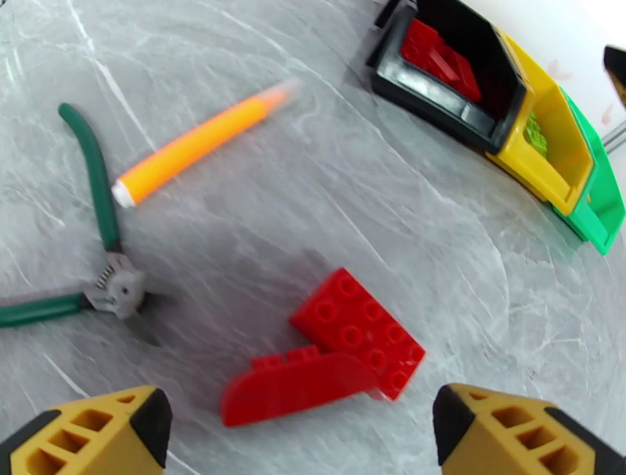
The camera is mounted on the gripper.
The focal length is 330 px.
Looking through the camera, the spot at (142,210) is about 15cm away.
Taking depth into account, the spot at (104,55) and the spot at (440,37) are 33cm apart.
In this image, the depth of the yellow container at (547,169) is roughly 22cm.
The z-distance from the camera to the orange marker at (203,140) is 16cm.
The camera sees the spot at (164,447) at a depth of 8cm.
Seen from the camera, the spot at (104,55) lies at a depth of 17cm.
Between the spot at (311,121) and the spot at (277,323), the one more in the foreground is the spot at (277,323).
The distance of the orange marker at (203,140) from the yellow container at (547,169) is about 28cm.
